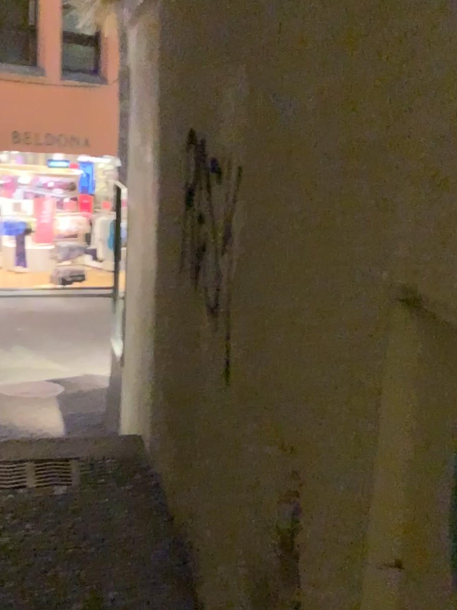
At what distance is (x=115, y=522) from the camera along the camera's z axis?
3.79 metres

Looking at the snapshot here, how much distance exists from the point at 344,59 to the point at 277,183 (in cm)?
50

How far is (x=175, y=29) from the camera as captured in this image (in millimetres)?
3497

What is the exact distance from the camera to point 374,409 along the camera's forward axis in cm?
145

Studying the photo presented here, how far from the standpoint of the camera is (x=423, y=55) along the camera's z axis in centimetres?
120

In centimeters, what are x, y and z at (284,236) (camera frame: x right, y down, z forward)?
(13, -16, 190)

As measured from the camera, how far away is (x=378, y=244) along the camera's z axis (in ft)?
4.52

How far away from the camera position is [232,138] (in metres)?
2.46

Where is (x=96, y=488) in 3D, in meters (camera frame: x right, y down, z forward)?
(-0.69, 0.96, 4.18)

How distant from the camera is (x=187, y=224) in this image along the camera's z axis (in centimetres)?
324

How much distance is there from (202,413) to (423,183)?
187cm

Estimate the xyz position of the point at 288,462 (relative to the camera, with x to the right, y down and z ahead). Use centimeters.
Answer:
(15, 38, 192)

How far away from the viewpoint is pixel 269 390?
6.71 feet

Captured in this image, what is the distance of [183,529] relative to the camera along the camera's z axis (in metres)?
3.53

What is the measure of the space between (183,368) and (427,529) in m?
2.10

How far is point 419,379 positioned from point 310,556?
0.55 m
